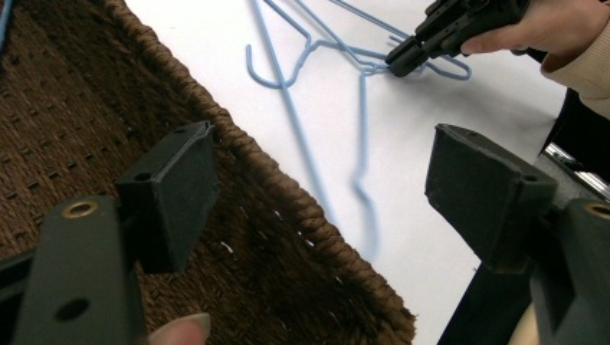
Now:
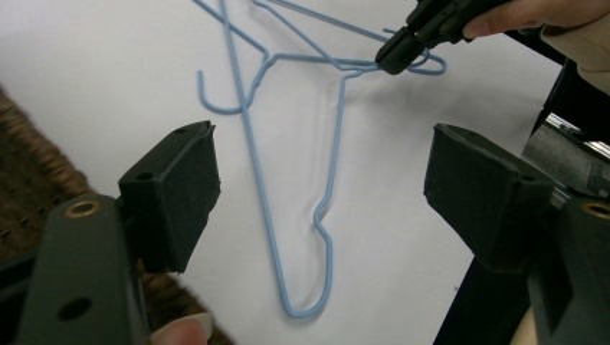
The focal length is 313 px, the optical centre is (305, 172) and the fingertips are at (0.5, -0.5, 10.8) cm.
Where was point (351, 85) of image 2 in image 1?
[375, 78]
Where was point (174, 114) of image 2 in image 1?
[226, 81]
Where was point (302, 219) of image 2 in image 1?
[344, 185]
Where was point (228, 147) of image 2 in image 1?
[274, 117]
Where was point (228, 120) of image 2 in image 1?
[272, 93]
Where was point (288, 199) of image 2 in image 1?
[331, 168]
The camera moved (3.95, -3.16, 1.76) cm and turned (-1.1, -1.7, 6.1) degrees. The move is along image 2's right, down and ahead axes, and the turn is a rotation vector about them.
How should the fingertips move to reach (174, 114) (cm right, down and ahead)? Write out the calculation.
In image 1: (226, 81)
Lens distortion: small
With the camera's turn undone = (226, 81) rotated by (1.1, 1.7, -6.1) degrees = (226, 84)
Parallax in x = 226 - 174 = 52 px
Pixels from centre = 226 - 305 = -79 px
Depth = (focal length * move right - pixels from centre * move ahead) / parallax = (313 * 3.95 - (-79) * 1.76) / 52 = (1236.35 - (-139.04)) / 52 = 1375.39 / 52 = 26.4 cm
Right of the camera = (x - centre x) * depth / focal length = (174 - 305) * 26.4 / 313 = -11.0 cm
Down from the camera = (y - centre y) * depth / focal length = (114 - 172) * 26.4 / 313 = -4.9 cm
Offset = (right, down, depth) - fingertips = (-11.0, -4.9, 26.4) - (0.5, -0.5, 10.8) = (-11.5, -4.4, 15.6) cm
Would the fingertips close on that exact spot? no
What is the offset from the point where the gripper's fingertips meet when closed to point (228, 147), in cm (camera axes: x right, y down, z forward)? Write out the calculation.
In image 1: (274, 117)
Lens distortion: small
With the camera's turn undone = (274, 117) rotated by (1.1, 1.7, -6.1) degrees = (277, 114)
Parallax in x = 277 - 228 = 49 px
Pixels from centre = 277 - 305 = -28 px
Depth = (focal length * move right - pixels from centre * move ahead) / parallax = (313 * 3.95 - (-28) * 1.76) / 49 = (1236.35 - (-49.28)) / 49 = 1285.63 / 49 = 26.2 cm
Right of the camera = (x - centre x) * depth / focal length = (228 - 305) * 26.2 / 313 = -6.4 cm
Down from the camera = (y - centre y) * depth / focal length = (147 - 172) * 26.2 / 313 = -2.1 cm
Offset = (right, down, depth) - fingertips = (-6.4, -2.1, 26.2) - (0.5, -0.5, 10.8) = (-6.9, -1.6, 15.4) cm
Would the fingertips close on that exact spot? no
